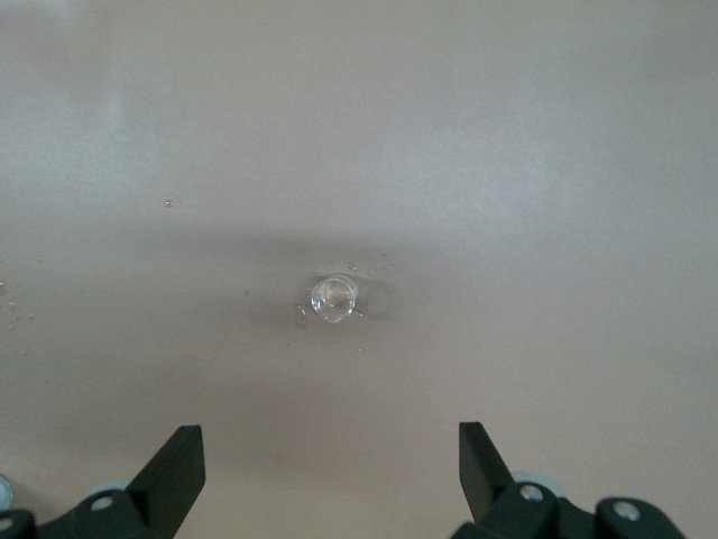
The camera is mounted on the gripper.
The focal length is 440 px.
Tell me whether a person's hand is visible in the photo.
No, there is no person's hand in view.
What depth would a depth sensor at the camera report for the point at (334, 298)? A rough figure will do.
565 millimetres.
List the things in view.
A small clear round object, scattered droplets, a greyish-beige surface, two black gripper fingers with metal screws, and part of another round, clear-looking object at the left edge.
From the camera, how far is the point at (346, 292)? A rough figure will do.
563 millimetres.
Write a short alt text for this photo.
A small clear round object sits among droplets on a plain, pale surface, with two black gripper fingers at the bottom edge.
Work out how far the point at (334, 298) is from the point at (405, 185). A rough figure will do.
169 millimetres.
